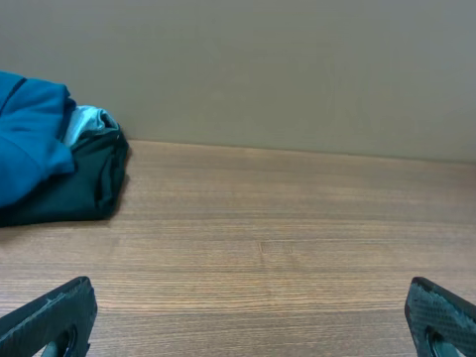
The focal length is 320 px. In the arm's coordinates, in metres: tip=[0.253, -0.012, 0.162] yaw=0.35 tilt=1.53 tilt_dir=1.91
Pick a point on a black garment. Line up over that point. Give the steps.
Black garment: pixel (75, 196)
Going straight down, the gripper lands: below the picture
Error right in the picture ≈ -0.185 m
Error up in the picture ≈ 0.244 m
Picture right, in the arm's axes = (cos(yaw), sin(yaw)) = (cos(0.35), sin(0.35)) = (0.939, 0.343)
Picture up, in the arm's axes = (-sin(yaw), cos(yaw)) = (-0.343, 0.939)
Move = error right · picture right + error up · picture up = -0.185 · (0.939, 0.343) + 0.244 · (-0.343, 0.939) = (-0.257, 0.166) m
New position = tip + move = (0.253, -0.012) + (-0.257, 0.166) = (-0.004, 0.154) m
Length of the move = √((-0.257)² + 0.166²) = 0.306 m
Already lined up (within 0.02 m)? 0.306 ≥ 0.02, so no
